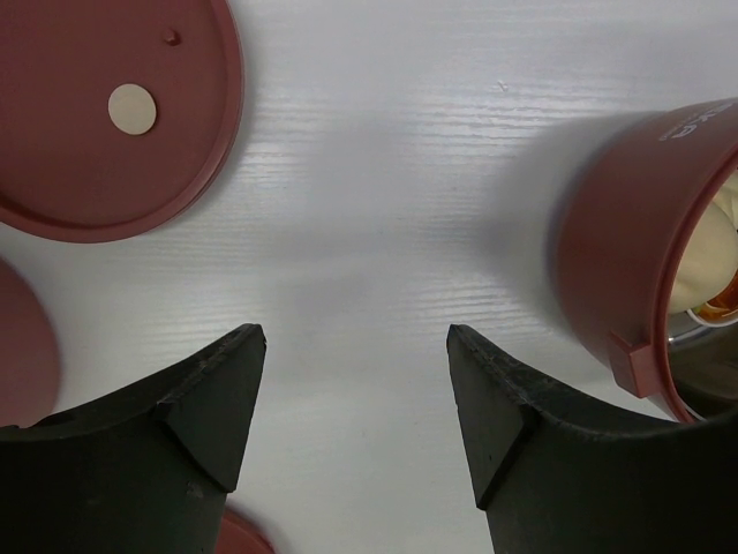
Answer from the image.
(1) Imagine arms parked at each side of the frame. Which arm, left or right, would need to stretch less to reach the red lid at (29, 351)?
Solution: left
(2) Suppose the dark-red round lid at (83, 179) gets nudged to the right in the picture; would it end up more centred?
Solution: yes
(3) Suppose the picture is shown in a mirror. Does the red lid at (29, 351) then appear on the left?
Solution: no
